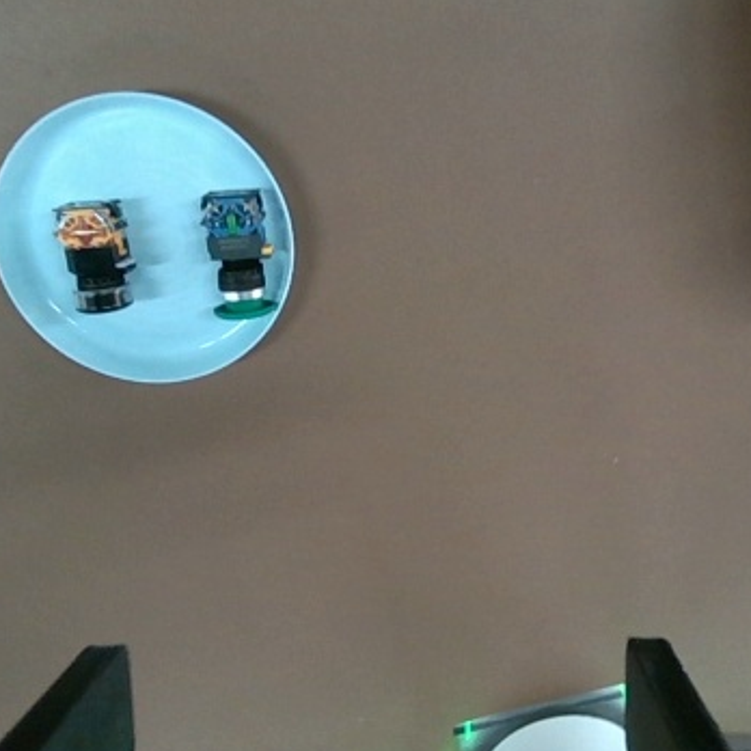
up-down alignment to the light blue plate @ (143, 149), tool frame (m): up 0.149
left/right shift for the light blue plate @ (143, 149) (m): left 0.170
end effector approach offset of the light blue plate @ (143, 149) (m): 0.362
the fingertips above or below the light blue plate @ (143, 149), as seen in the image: below
